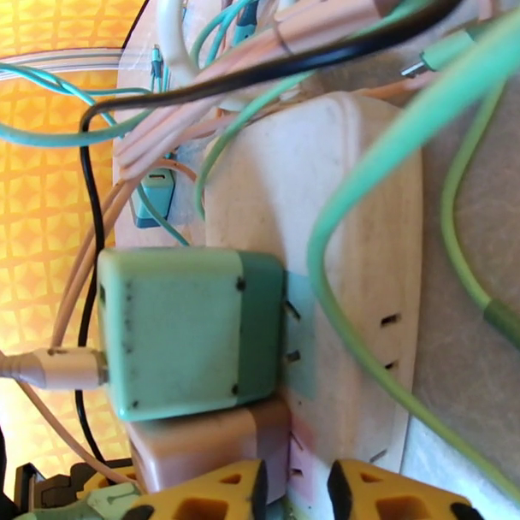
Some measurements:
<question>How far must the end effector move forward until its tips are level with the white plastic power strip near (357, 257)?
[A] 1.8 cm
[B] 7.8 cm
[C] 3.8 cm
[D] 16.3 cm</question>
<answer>[A] 1.8 cm</answer>
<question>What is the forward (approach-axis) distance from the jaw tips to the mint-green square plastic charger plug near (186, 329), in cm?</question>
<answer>1.3 cm</answer>
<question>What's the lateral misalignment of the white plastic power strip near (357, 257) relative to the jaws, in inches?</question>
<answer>0.4 in to the right</answer>
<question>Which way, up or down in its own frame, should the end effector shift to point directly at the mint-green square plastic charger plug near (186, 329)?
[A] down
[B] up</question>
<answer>[B] up</answer>
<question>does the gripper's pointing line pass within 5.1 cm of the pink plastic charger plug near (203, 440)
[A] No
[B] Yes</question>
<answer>[B] Yes</answer>
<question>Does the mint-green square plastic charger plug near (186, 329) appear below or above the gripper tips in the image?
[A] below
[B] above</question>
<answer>[B] above</answer>
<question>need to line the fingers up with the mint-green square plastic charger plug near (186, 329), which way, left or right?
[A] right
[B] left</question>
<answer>[B] left</answer>
